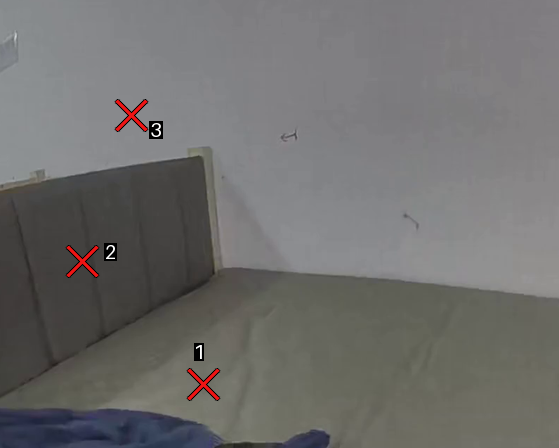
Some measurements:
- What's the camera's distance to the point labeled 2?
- 743 millimeters
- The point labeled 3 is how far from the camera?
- 1293 millimeters
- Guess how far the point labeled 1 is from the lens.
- 598 millimeters
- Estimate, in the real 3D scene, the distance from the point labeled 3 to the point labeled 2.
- 720 millimeters
